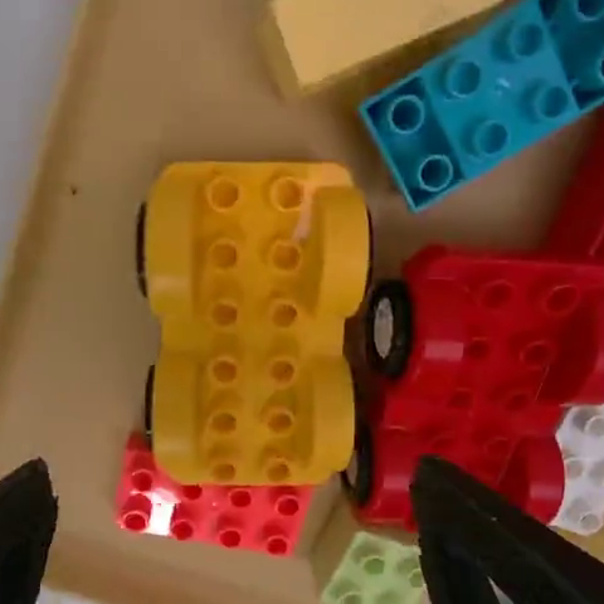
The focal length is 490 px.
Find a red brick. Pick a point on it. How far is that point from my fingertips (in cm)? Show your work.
Where the fingertips would meet: at (234, 485), depth ≈ 9.5 cm
Red brick: at (215, 510), depth ≈ 16.8 cm
Forward = object depth − fingertip depth = 16.8 − 9.5 = 7.3 cm
Right of the fingertips ≈ -0.6 cm
Down from the fingertips ≈ 3.5 cm
Straight-line distance = √(forward² + right² + down²) = √(7.3² + (-0.6)² + 3.5²) = 8.1 cm
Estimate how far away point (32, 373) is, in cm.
16.5
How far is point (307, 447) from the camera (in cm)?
14.1
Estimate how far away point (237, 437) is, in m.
0.144
